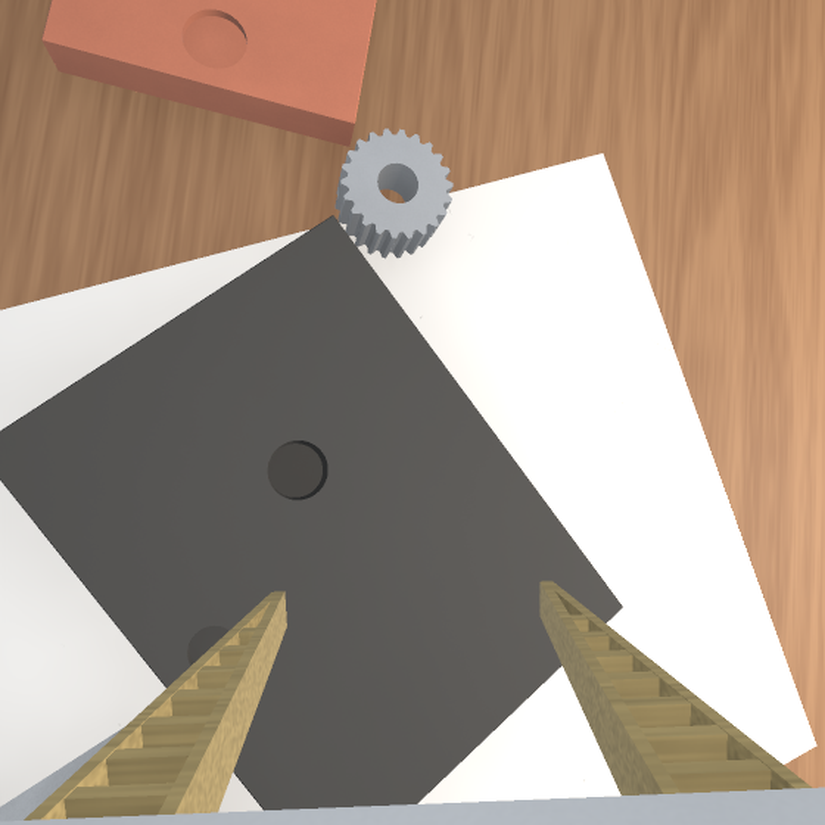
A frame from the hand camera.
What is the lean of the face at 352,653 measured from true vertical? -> Around 90°.
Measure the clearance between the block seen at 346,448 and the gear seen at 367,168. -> Around 0.01 meters.
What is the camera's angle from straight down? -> Around 14°.
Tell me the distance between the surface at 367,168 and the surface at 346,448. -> Around 0.11 meters.
